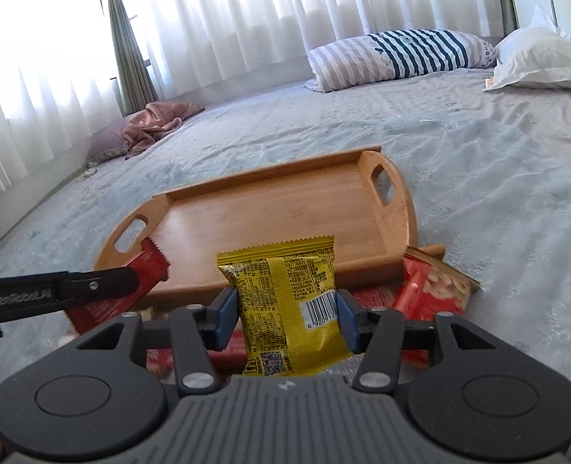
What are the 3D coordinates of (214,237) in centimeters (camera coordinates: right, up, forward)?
(-8.3, -0.7, 34.7)

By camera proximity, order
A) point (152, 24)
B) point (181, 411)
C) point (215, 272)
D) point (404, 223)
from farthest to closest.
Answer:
point (152, 24), point (215, 272), point (404, 223), point (181, 411)

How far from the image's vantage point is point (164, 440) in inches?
1.54

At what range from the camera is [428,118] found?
523 millimetres

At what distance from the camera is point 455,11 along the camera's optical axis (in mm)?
1160

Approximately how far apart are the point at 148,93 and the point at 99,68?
36.2 centimetres

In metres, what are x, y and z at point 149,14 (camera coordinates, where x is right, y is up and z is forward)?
(-0.841, 1.324, 1.360)

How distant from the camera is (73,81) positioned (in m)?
1.102

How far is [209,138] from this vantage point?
2.916 ft

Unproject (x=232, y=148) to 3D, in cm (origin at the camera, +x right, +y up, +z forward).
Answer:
(-12.2, 19.1, 67.2)

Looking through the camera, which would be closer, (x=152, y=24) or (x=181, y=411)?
(x=181, y=411)

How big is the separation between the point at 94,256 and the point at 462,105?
830 millimetres

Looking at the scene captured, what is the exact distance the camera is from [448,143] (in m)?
0.398

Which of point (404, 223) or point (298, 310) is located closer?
point (298, 310)

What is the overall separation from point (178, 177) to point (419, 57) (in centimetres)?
111.3

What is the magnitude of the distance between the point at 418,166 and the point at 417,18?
4.966 feet

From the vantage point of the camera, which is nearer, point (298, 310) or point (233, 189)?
point (298, 310)

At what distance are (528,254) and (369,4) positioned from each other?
1654 mm

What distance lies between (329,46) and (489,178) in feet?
3.943

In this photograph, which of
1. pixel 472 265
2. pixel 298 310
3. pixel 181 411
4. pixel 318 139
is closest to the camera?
pixel 181 411

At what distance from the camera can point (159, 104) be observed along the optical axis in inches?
56.76

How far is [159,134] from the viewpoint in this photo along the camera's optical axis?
116.9 centimetres

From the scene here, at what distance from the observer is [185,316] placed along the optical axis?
0.091m
